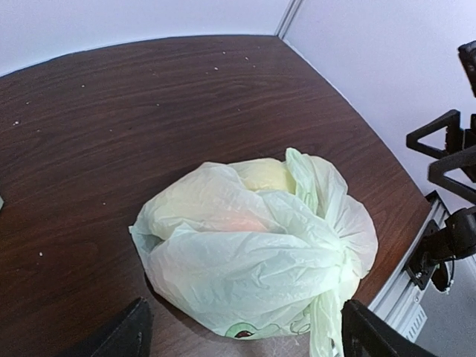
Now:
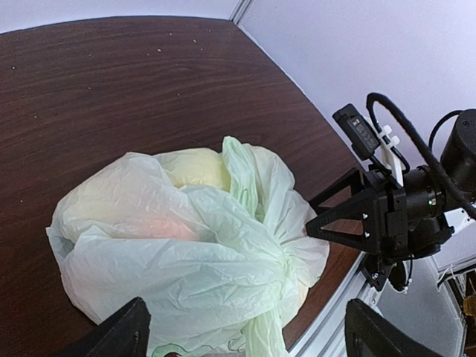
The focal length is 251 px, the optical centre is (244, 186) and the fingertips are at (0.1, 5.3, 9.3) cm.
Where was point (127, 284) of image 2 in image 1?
[215, 268]
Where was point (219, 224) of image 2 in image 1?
[288, 221]
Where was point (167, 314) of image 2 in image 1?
[249, 291]
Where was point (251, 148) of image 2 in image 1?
[310, 157]
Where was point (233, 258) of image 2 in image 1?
[303, 246]
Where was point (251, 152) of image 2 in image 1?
[310, 161]
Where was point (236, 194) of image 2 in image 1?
[300, 197]
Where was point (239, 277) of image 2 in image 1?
[309, 260]
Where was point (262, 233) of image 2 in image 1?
[324, 228]
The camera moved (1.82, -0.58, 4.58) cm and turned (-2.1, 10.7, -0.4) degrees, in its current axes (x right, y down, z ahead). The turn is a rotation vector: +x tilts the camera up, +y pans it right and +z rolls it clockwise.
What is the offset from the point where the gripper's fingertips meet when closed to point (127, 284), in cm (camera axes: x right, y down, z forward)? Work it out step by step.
Match in image 1: (215, 268)
Lens distortion: too large to triangulate
Depth by eye ≈ 14.9 cm
Right of the camera ≈ -8.0 cm
Down from the camera ≈ 6.7 cm
Offset = (right, down, depth) − fingertips = (-8.0, 6.7, 14.9) − (0.1, 5.3, 9.3) = (-8.1, 1.4, 5.6) cm
If I closed now, would that point be between the fingertips? no
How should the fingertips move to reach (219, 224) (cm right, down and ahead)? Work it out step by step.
Match in image 1: (288, 221)
Lens distortion: too large to triangulate
Depth by eye ≈ 19.6 cm
Right of the camera = (x − centre x) × depth ÷ focal length = (219 − 244) × 19.6 ÷ 251 = -2.0 cm
Down from the camera = (y − centre y) × depth ÷ focal length = (224 − 186) × 19.6 ÷ 251 = 3.0 cm
Offset = (right, down, depth) − fingertips = (-2.0, 3.0, 19.6) − (0.1, 5.3, 9.3) = (-2.1, -2.3, 10.3) cm
If I closed now, would that point be between the fingertips? no
